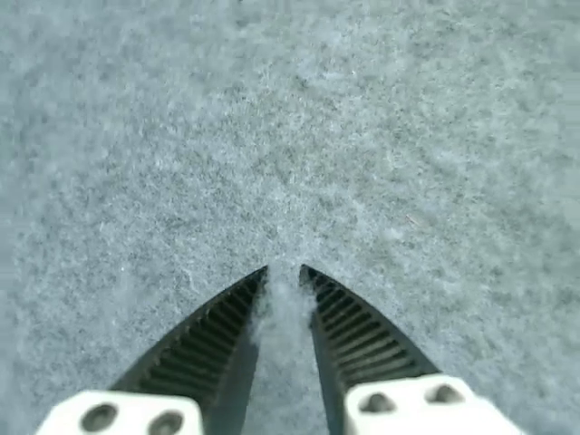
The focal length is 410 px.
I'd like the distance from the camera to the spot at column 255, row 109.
About 16.2 centimetres.
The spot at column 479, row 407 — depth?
About 7.3 centimetres.
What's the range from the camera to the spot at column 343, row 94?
About 16.1 centimetres.
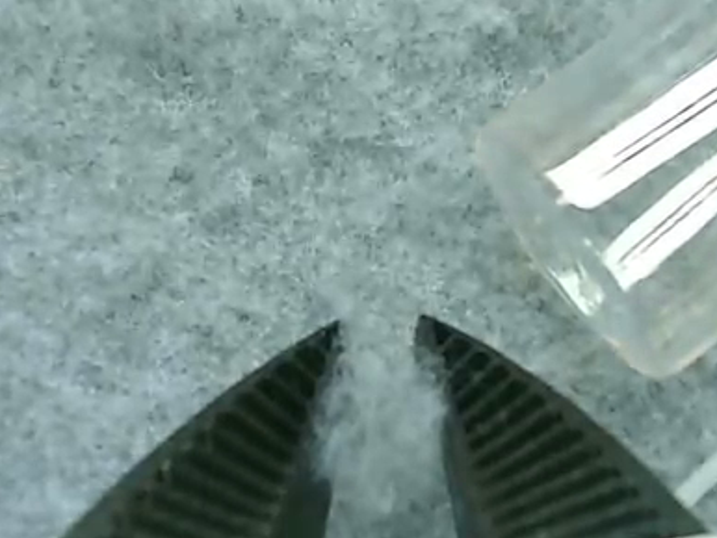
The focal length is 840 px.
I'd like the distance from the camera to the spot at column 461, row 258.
About 13.5 centimetres.
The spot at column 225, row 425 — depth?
About 10.7 centimetres.
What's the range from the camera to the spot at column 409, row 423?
About 13.5 centimetres.
